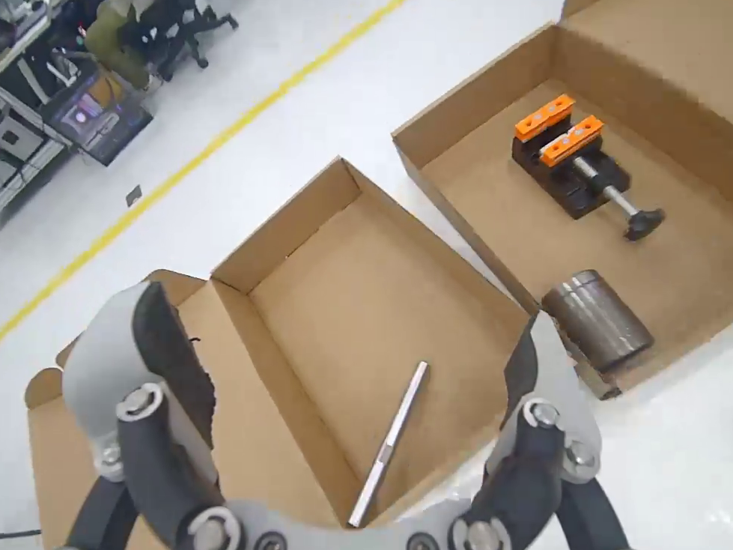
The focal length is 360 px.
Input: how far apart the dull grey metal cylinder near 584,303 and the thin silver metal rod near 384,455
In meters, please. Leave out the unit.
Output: 0.210
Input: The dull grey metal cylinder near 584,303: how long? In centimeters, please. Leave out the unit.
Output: 7.2
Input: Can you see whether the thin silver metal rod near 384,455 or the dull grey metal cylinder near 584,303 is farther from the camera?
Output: thin silver metal rod
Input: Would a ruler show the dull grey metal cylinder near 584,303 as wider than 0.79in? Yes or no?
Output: yes
